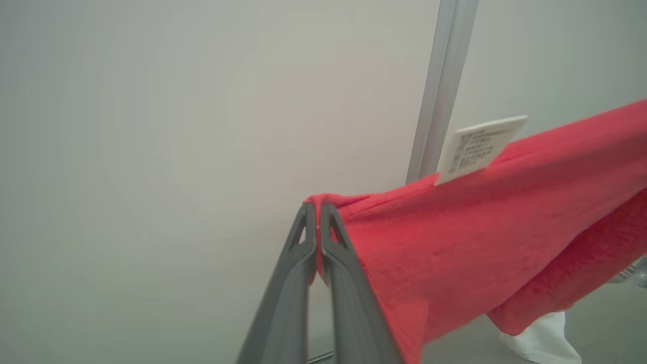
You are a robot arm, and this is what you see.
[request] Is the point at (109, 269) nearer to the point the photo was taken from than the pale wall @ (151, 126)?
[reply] Nope
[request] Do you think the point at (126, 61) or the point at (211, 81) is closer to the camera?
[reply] point at (126, 61)
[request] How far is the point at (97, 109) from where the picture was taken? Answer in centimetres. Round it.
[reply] 24
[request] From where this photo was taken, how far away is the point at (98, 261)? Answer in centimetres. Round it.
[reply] 30
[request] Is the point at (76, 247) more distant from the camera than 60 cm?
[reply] Nope
